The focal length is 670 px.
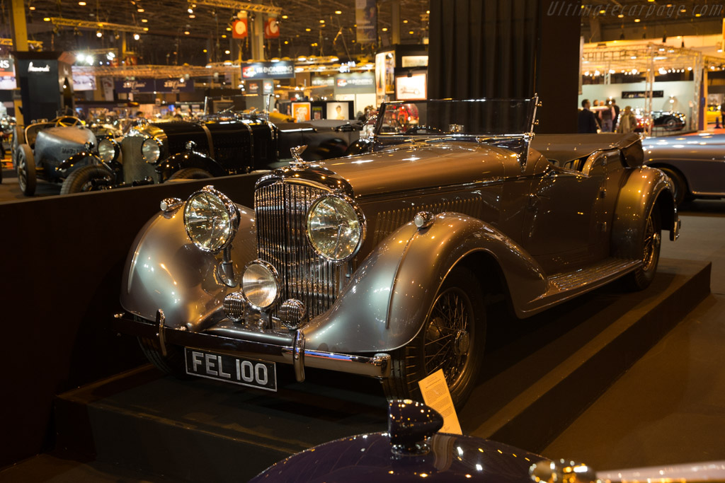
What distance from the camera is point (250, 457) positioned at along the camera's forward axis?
2.44 m

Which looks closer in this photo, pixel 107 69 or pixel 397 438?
pixel 397 438

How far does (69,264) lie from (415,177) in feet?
5.37

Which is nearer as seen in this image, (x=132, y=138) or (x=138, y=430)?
(x=138, y=430)

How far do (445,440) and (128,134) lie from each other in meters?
7.61

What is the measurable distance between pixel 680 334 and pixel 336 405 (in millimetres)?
2574

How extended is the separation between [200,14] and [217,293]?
24241mm

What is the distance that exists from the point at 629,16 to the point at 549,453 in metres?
24.3

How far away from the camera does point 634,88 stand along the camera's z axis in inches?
824

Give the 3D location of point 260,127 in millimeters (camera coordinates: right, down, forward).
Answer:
(-1305, -1454, 8609)

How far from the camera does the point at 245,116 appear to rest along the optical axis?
9031mm

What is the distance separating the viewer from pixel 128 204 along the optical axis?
339cm

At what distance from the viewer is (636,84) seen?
21000mm

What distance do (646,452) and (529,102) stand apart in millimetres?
2051

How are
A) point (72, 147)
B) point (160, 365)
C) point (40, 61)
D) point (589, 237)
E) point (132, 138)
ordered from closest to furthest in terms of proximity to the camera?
point (160, 365)
point (589, 237)
point (132, 138)
point (72, 147)
point (40, 61)

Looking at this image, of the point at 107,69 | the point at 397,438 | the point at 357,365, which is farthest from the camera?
the point at 107,69

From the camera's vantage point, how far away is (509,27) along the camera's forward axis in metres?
5.79

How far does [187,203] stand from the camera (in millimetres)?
3105

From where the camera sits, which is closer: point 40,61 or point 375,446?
point 375,446

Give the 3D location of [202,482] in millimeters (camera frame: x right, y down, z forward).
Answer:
(-610, 923, 2580)

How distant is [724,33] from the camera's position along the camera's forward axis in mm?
14070

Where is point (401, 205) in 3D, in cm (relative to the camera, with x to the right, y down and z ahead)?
(18, -16, 304)

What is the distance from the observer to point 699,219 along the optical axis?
8.82 metres
